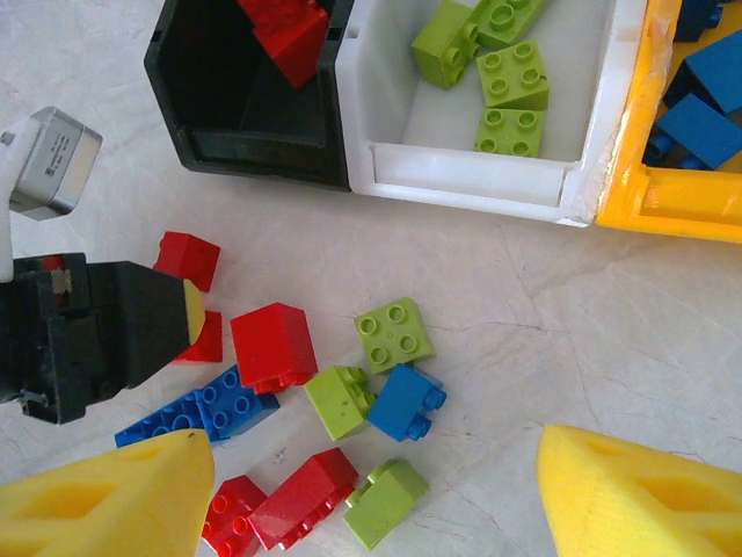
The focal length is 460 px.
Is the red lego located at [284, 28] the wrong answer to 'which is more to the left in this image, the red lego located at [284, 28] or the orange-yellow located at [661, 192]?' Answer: No
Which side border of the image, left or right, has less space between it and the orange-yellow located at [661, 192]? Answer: Right
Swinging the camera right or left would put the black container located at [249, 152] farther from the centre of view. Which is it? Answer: Right
